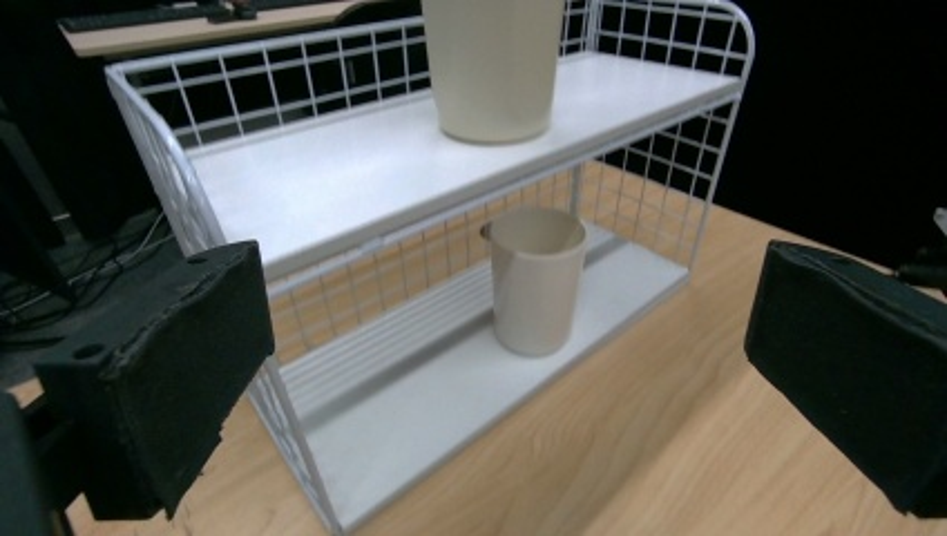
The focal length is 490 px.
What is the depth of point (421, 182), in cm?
24.1
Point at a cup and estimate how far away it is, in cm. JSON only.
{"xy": [537, 278], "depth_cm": 34.1}
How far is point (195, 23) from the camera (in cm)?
134.7
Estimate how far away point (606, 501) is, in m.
0.313
